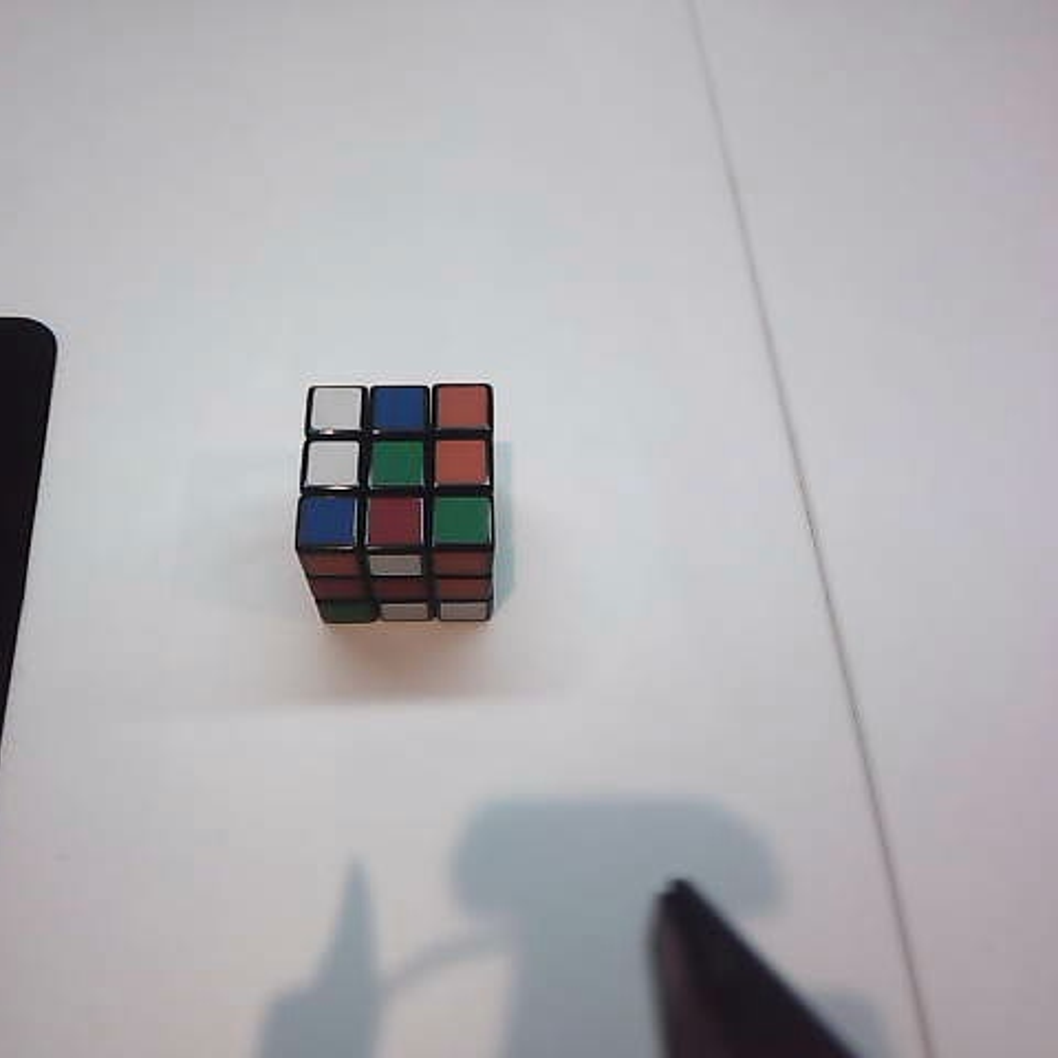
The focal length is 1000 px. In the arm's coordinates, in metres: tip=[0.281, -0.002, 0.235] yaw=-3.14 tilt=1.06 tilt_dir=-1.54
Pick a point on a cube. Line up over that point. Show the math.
Cube: pixel (397, 541)
Spot straight below the gripper: (394, 1030)
Error right in the image ≈ 0.002 m
Error up in the image ≈ 0.120 m
Image right, in the arm's axes = (cos(yaw), sin(yaw)) = (cos(-3.14), sin(-3.14)) = (-1.000, -0.002)
Image up, in the arm's axes = (-sin(yaw), cos(yaw)) = (0.002, -1.000)
Move = error right × image right + error up × image up = 0.002 × (-1.000, -0.002) + 0.120 × (0.002, -1.000) = (-0.002, -0.120) m
Goal = tip + move = (0.281, -0.002) + (-0.002, -0.120) = (0.279, -0.122) m
Distance to move = √((-0.002)² + (-0.120)²) = 0.120 m
Lined up to begin with (within 0.02 m)? 0.120 ≥ 0.02, so no
